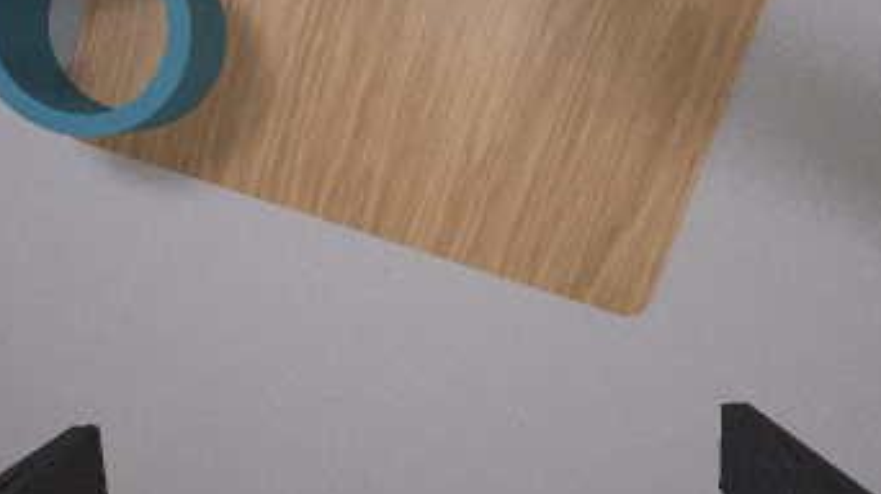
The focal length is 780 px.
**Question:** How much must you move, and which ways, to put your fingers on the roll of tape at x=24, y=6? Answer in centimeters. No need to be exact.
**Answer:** 19 centimeters to the left / 10 centimeters up / 24 centimeters forward

